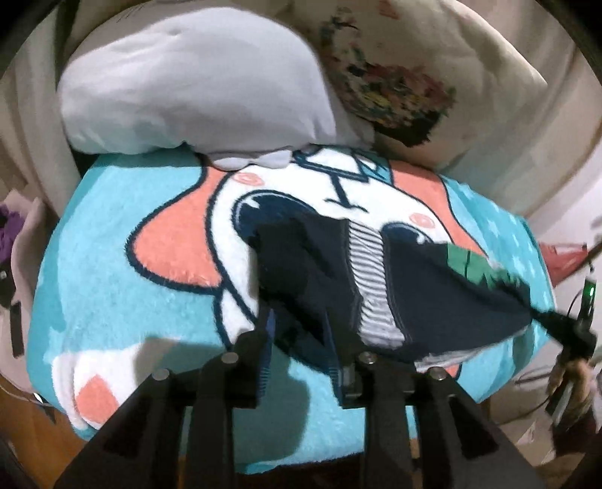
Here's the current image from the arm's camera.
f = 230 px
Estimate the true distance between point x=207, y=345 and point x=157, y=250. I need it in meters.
0.098 m.

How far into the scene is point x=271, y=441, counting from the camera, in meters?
0.141 m.

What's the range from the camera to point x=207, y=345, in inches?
6.4 in.

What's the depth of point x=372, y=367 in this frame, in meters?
0.069 m.

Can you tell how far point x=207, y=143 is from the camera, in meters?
0.226 m.

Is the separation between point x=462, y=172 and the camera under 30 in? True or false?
True.

